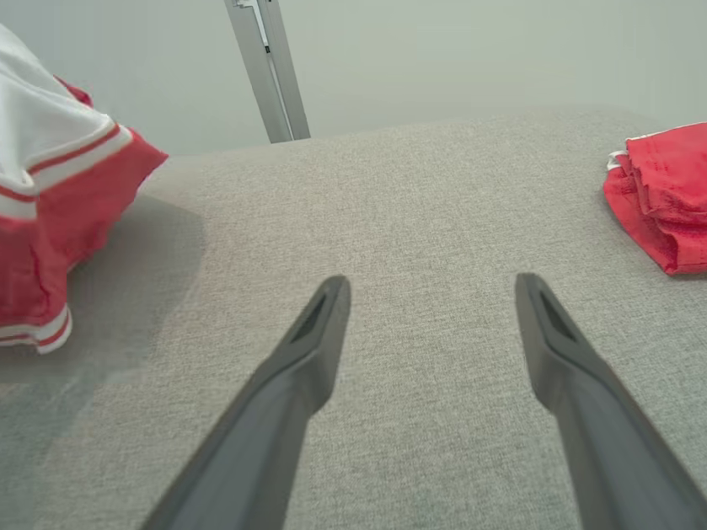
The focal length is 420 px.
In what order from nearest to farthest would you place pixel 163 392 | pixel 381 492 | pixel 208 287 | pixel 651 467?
pixel 651 467, pixel 381 492, pixel 163 392, pixel 208 287

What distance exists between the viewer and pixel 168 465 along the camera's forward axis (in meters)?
0.187

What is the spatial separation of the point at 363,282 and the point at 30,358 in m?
0.184

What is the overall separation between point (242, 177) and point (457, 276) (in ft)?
0.712

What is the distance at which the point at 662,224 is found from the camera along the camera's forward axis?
21.6 cm

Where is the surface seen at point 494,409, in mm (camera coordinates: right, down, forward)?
(62, 64, 177)

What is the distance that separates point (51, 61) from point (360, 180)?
0.557m

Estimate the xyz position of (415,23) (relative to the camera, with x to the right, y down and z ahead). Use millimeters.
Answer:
(89, -355, 588)

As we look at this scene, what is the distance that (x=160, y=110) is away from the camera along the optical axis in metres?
0.665

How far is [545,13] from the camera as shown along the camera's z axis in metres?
0.574

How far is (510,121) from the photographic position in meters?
0.390

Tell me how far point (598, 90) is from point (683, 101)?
18.4cm

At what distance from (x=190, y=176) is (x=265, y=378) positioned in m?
0.340

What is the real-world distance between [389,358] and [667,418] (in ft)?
0.414

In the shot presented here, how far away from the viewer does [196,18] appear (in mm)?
585

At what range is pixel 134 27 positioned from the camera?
590mm

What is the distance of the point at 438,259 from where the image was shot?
0.248 meters

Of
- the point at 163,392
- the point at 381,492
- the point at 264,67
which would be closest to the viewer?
the point at 381,492

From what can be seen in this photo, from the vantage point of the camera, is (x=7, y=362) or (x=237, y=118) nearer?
(x=7, y=362)

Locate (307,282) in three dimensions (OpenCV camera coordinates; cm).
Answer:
(-2.7, 1.0, 25.0)

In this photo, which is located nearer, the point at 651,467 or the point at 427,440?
the point at 651,467

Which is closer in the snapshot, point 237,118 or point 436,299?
point 436,299

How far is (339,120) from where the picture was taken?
686 millimetres
